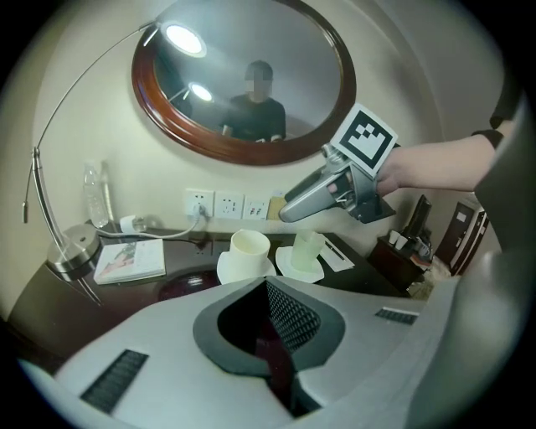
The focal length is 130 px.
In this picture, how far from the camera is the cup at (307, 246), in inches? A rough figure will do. 11 inches.
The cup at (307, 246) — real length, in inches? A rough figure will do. 4 inches.
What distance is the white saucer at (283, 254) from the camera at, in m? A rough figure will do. 0.38 metres.
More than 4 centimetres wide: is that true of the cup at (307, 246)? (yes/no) Yes.
